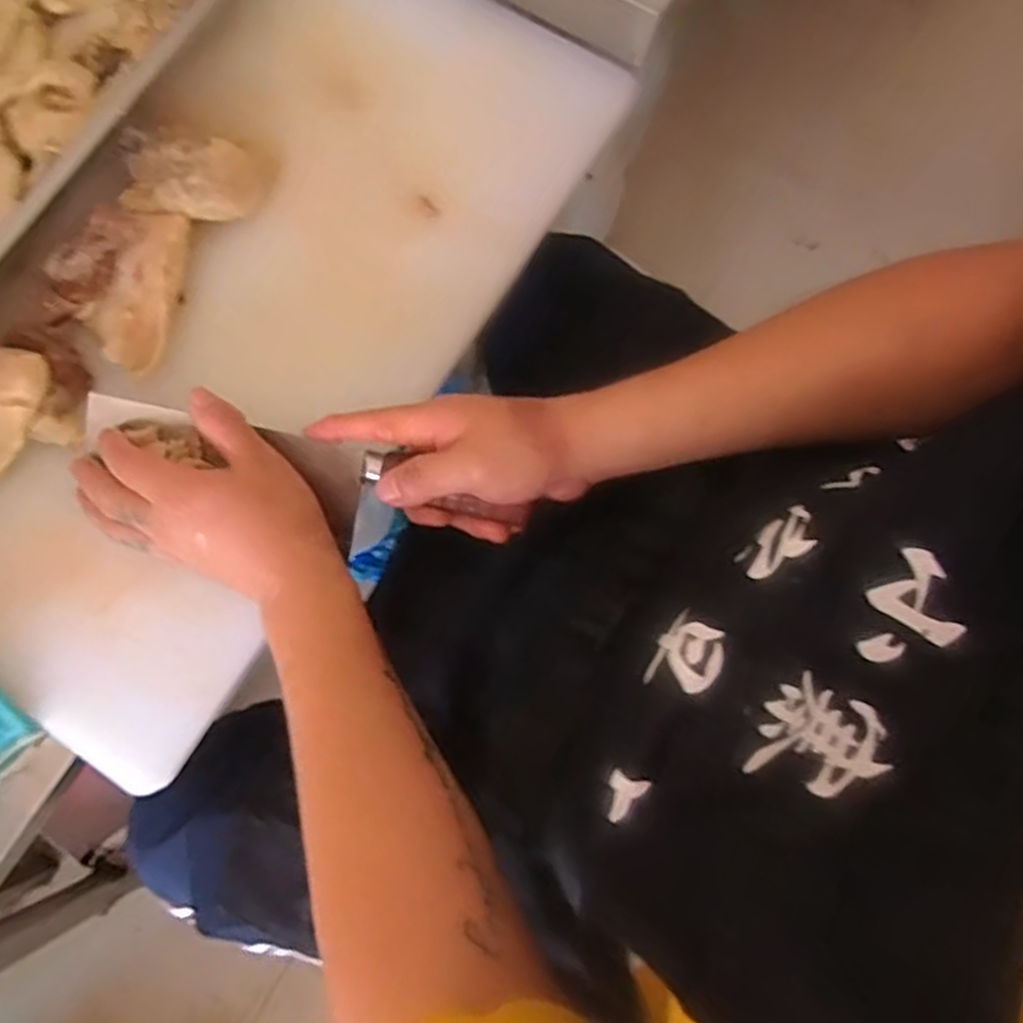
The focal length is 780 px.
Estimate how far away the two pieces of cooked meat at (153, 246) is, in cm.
54.3
